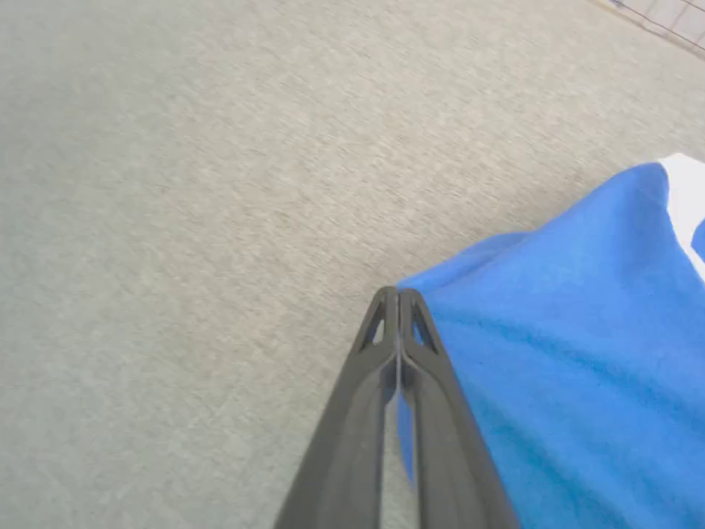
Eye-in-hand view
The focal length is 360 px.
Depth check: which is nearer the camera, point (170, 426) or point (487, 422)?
point (487, 422)
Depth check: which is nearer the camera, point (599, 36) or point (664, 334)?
point (664, 334)
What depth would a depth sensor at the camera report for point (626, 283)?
roughly 15.0 centimeters
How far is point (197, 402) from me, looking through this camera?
roughly 17.0 centimeters
